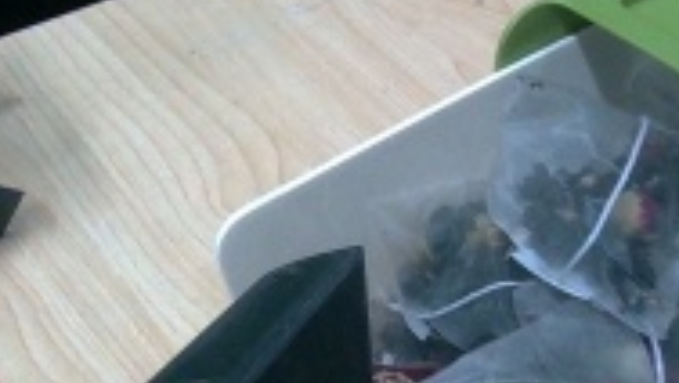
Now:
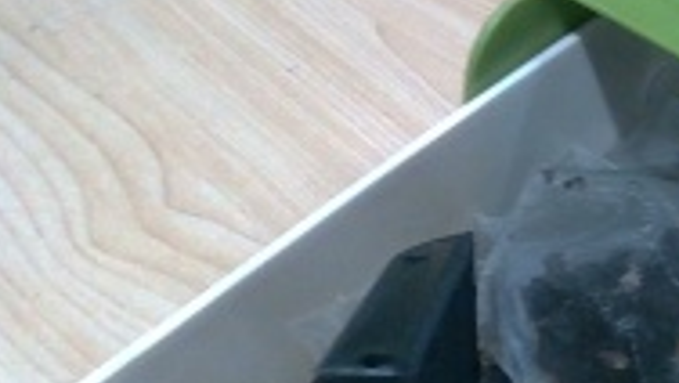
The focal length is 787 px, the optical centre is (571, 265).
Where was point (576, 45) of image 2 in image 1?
[573, 42]
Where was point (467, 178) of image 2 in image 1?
[494, 125]
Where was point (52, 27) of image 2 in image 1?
[206, 51]
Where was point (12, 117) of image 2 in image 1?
[172, 114]
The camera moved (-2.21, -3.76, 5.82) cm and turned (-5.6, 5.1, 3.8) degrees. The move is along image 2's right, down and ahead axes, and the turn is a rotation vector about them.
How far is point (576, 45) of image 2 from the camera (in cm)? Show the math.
In image 1: (573, 42)
Lens distortion: small
Corrected for the turn = (573, 42) rotated by (5.6, -5.1, -3.8) degrees = (484, -42)
Shift in x = 484 - 576 = -92 px
Pixels from centre = 484 - 571 = -87 px
Depth = (focal length * move right - pixels from centre * move ahead) / shift = (787 * (-2.21) - (-87) * 5.82) / (-92) = (-1739.27 - (-506.34)) / (-92) = -1232.93 / (-92) = 13.4 cm
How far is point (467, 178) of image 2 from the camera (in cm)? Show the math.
In image 1: (494, 125)
Lens distortion: small
Corrected for the turn = (494, 125) rotated by (5.6, -5.1, -3.8) degrees = (408, 50)
Shift in y = 50 - 178 = -128 px
Pixels from centre = 50 - 265 = -215 px
Depth = (focal length * move down - pixels from centre * move ahead) / shift = (787 * (-3.76) - (-215) * 5.82) / (-128) = (-2959.12 - (-1251.3)) / (-128) = -1707.82 / (-128) = 13.3 cm
